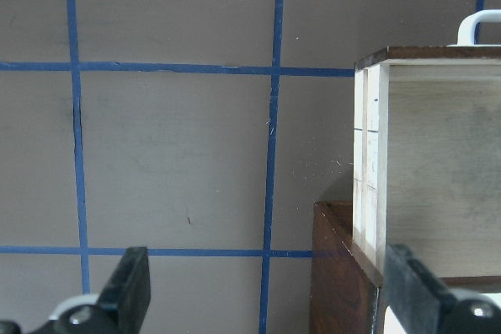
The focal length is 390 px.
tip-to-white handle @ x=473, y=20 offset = 18cm right / 11cm up / 20cm forward
